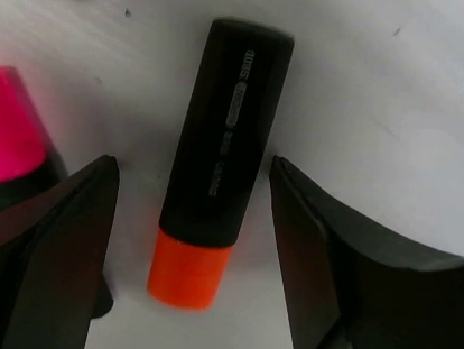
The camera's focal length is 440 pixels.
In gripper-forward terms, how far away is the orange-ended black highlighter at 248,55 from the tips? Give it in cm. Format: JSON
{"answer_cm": 0.7}
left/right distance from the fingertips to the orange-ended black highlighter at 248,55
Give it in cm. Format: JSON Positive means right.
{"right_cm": 1.6}
